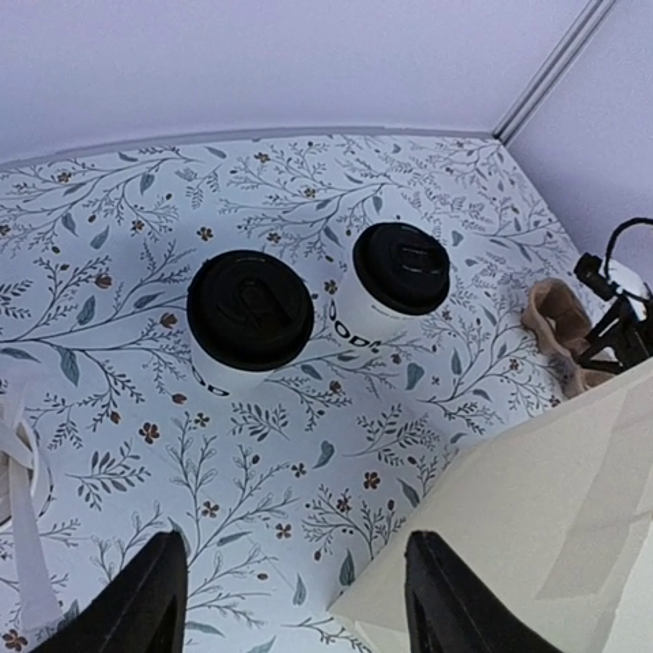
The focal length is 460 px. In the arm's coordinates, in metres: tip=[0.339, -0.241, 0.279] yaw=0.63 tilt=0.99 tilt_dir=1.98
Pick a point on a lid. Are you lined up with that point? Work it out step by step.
Lid: at (249, 302)
Where the gripper would land, going straight down: (188, 553)
Offset right in the image ~ 0.017 m
Offset up in the image ~ 0.158 m
Image right, in the arm's axes = (cos(yaw), sin(yaw)) = (cos(0.63), sin(0.63)) = (0.808, 0.589)
Image up, in the arm's axes = (-sin(yaw), cos(yaw)) = (-0.589, 0.808)
Move = offset right * image right + offset up * image up = 0.017 * (0.808, 0.589) + 0.158 * (-0.589, 0.808) = (-0.079, 0.138) m
Goal = tip + move = (0.339, -0.241) + (-0.079, 0.138) = (0.260, -0.103) m
Length of the move = sqrt((-0.079)**2 + 0.138**2) = 0.159 m
Lined up (within 0.02 m)? 0.159 >= 0.02, so no
